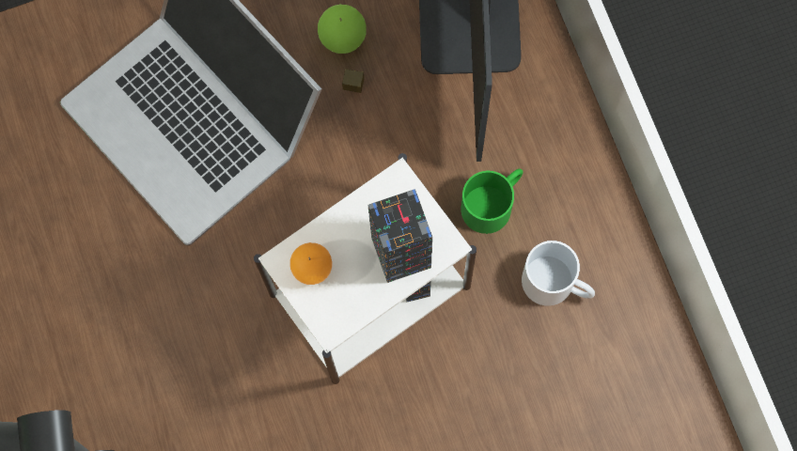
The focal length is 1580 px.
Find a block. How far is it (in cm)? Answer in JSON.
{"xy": [352, 81], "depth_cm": 264.9}
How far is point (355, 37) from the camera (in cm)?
263.7
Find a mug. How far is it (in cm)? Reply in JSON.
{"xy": [553, 274], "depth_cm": 259.2}
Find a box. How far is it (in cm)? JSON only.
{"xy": [400, 235], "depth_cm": 214.4}
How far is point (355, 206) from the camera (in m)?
2.358
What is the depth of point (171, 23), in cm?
268.3
